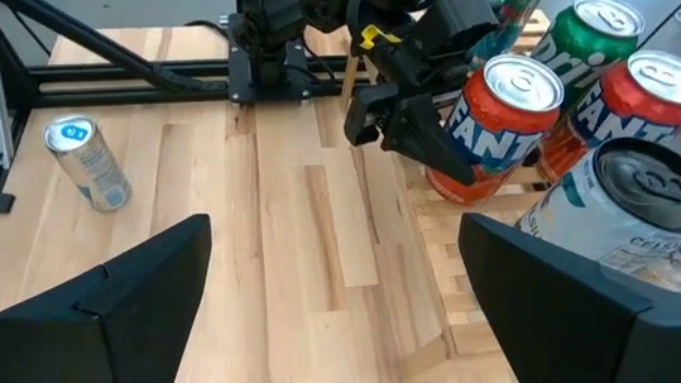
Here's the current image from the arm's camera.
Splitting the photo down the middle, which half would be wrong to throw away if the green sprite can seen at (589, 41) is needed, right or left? Right
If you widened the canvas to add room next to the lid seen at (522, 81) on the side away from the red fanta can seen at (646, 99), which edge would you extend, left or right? Left
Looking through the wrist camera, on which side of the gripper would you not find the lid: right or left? Left
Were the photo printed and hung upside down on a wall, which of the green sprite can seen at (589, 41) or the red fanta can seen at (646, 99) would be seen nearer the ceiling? The red fanta can
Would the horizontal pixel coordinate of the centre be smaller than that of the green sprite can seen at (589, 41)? Yes
